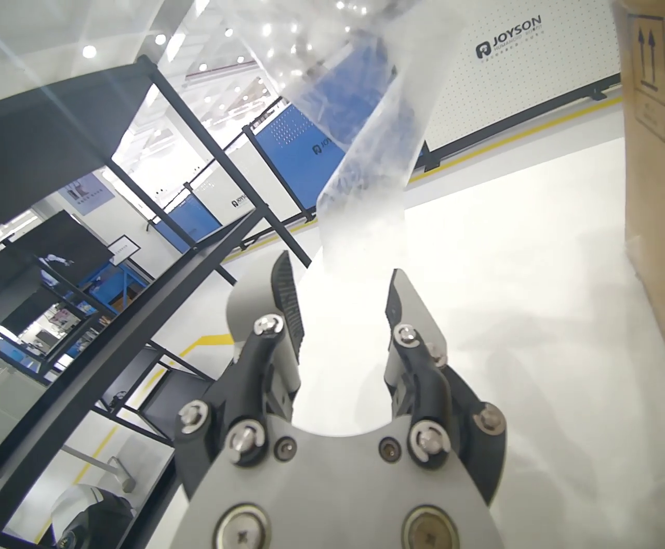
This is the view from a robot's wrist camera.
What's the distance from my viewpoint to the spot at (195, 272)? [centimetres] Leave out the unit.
43.9
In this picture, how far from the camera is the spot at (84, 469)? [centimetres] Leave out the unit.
165.9
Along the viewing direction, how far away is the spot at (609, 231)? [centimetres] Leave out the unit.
18.1
